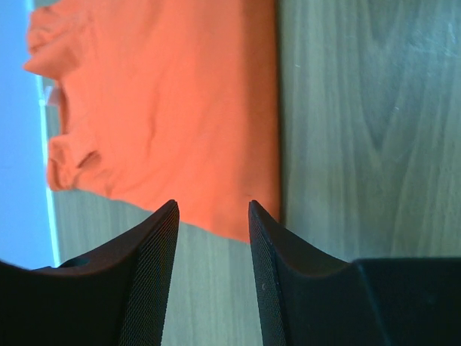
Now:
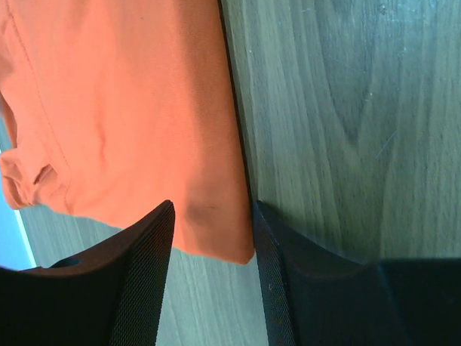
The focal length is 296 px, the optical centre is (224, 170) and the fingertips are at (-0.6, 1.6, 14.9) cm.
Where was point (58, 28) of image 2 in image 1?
[130, 33]
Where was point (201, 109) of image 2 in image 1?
[249, 110]
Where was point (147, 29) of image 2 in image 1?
[211, 41]
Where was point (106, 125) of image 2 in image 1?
[158, 119]
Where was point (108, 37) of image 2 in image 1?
[174, 44]
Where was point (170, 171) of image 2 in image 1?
[211, 164]
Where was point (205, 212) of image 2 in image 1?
[239, 201]
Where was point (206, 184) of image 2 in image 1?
[243, 175]
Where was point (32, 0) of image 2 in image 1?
[112, 9]
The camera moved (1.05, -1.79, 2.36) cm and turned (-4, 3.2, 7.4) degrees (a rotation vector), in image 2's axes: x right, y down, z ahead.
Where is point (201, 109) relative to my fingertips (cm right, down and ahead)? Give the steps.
In image 1: (249, 110)
Lens distortion: small
Corrected for the turn = (249, 110) rotated by (4, -3.2, -7.4) degrees = (223, 87)
Disparity in x = 223 - 201 = 22 px
Pixels from centre = 223 - 224 = -1 px
Depth = (focal length * move right - pixels from centre * move ahead) / disparity = (296 * 1.05 - (-1) * 2.36) / 22 = (310.8 - (-2.36)) / 22 = 313.16 / 22 = 14.2 cm
Right of the camera = (x - centre x) * depth / focal length = (201 - 224) * 14.2 / 296 = -1.1 cm
Down from the camera = (y - centre y) * depth / focal length = (109 - 170) * 14.2 / 296 = -2.9 cm
From the fingertips = (right, down, depth) - fingertips = (-1.1, -2.9, 14.2) - (-0.6, 1.6, 14.9) = (-0.5, -4.5, -0.7) cm
Between the fingers? no
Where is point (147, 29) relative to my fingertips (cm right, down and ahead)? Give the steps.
In image 1: (211, 41)
Lens distortion: small
Corrected for the turn = (211, 41) rotated by (4, -3.2, -7.4) degrees = (175, 19)
Disparity in x = 175 - 147 = 28 px
Pixels from centre = 175 - 224 = -49 px
Depth = (focal length * move right - pixels from centre * move ahead) / disparity = (296 * 1.05 - (-49) * 2.36) / 28 = (310.8 - (-115.64)) / 28 = 426.44 / 28 = 15.2 cm
Right of the camera = (x - centre x) * depth / focal length = (147 - 224) * 15.2 / 296 = -4.0 cm
Down from the camera = (y - centre y) * depth / focal length = (29 - 170) * 15.2 / 296 = -7.2 cm
From the fingertips = (right, down, depth) - fingertips = (-4.0, -7.2, 15.2) - (-0.6, 1.6, 14.9) = (-3.4, -8.8, 0.3) cm
Between the fingers? no
